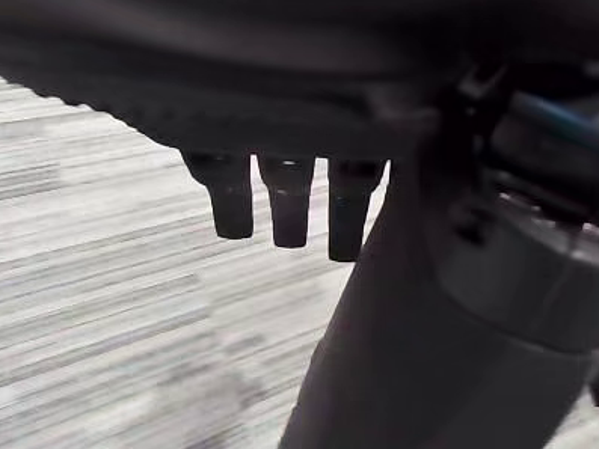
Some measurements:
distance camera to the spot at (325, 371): 8 cm
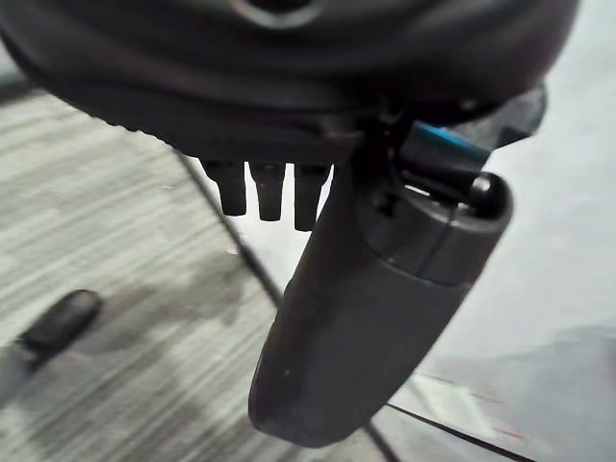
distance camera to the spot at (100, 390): 54 cm
